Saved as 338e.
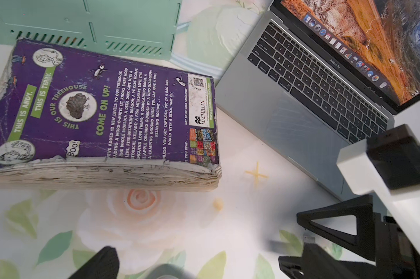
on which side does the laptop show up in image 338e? Right.
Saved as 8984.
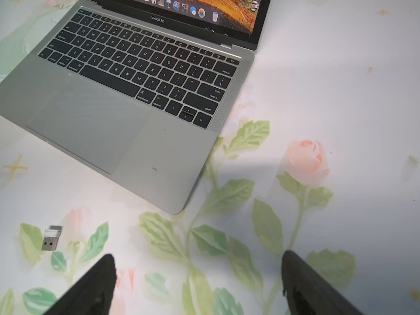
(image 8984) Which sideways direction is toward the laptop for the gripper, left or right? Left.
